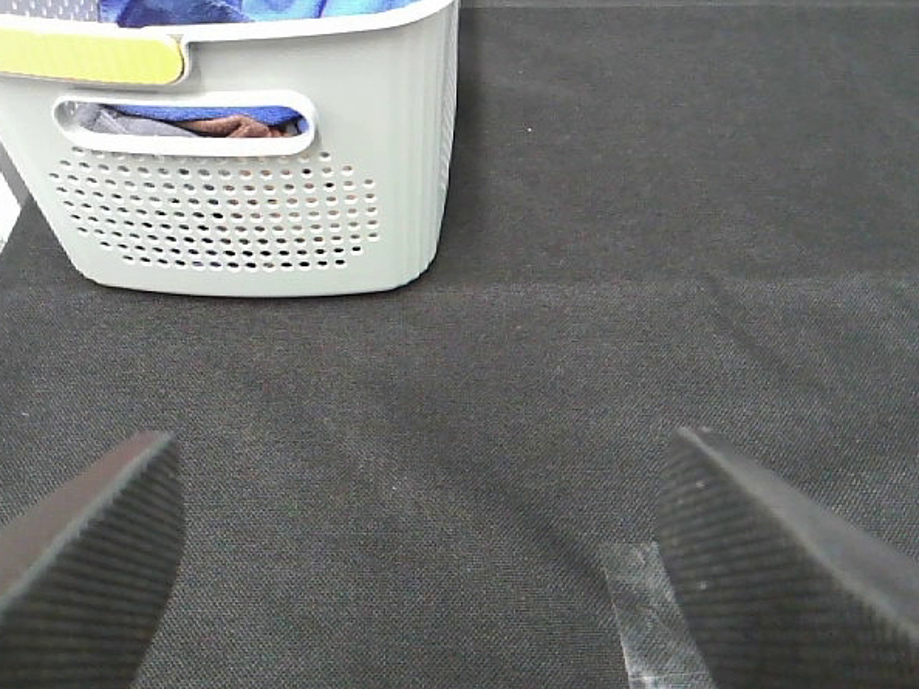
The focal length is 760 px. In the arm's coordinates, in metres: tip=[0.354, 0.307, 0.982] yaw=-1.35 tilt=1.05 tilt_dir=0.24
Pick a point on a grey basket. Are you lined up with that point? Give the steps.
Grey basket: pixel (240, 211)
Going straight down, the gripper lands: below the picture
Error right in the picture ≈ -0.097 m
Error up in the picture ≈ 0.236 m
Picture right, in the arm's axes = (cos(yaw), sin(yaw)) = (cos(-1.35), sin(-1.35)) = (0.219, -0.976)
Picture up, in the arm's axes = (-sin(yaw), cos(yaw)) = (0.976, 0.219)
Move = error right * picture right + error up * picture up = -0.097 * (0.219, -0.976) + 0.236 * (0.976, 0.219) = (0.209, 0.146) m
Target = tip + move = (0.354, 0.307) + (0.209, 0.146) = (0.563, 0.453) m
Distance to move = sqrt(0.209^2 + 0.146^2) = 0.255 m
Lined up (within 0.02 m)? 0.255 >= 0.02, so no
